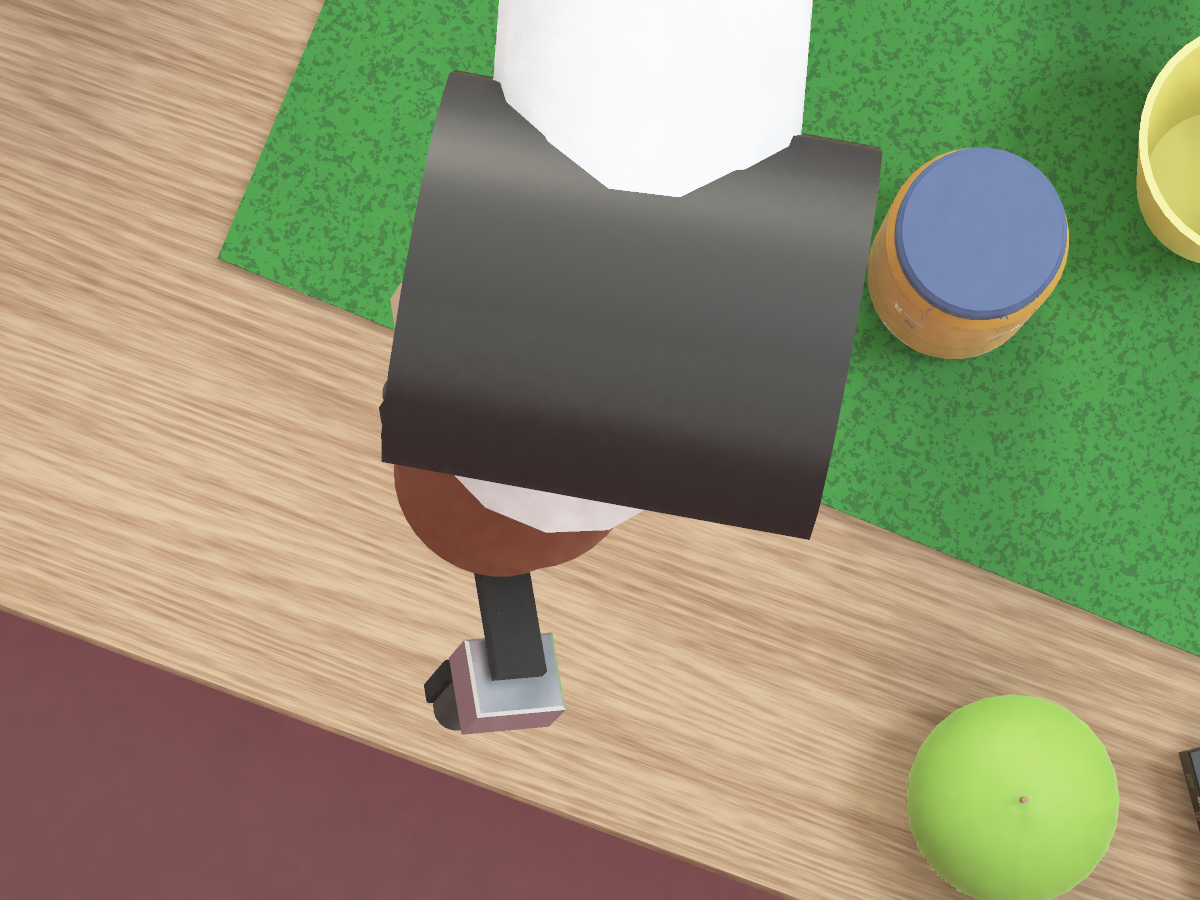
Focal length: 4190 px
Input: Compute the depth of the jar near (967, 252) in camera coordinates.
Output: 1.53 m
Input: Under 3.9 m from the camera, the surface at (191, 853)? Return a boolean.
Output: true
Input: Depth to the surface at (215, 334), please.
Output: 1.66 m
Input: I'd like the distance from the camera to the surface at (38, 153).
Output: 1.66 m
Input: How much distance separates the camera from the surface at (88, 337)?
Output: 1.66 m
